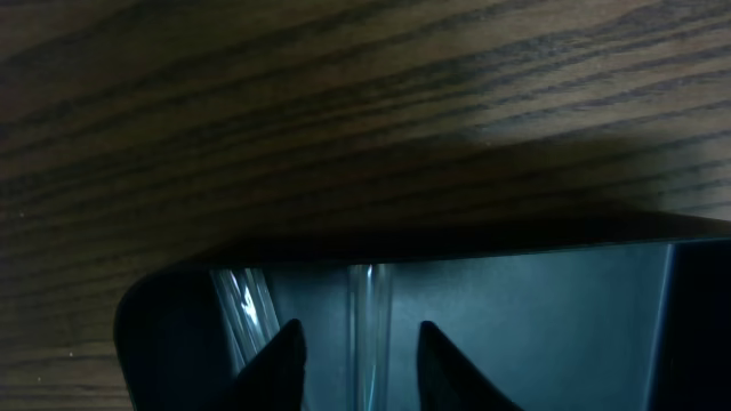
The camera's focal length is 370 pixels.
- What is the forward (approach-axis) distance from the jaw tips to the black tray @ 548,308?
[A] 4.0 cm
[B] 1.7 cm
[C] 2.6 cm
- [A] 4.0 cm
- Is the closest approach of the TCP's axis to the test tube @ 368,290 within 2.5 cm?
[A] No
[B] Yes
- [B] Yes
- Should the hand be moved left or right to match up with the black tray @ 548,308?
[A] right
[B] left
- [A] right
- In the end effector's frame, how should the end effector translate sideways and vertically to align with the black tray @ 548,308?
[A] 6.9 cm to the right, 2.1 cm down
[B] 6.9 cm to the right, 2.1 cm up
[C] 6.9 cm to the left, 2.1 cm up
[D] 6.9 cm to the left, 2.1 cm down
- [A] 6.9 cm to the right, 2.1 cm down
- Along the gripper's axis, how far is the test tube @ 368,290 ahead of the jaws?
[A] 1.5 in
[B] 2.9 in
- [A] 1.5 in
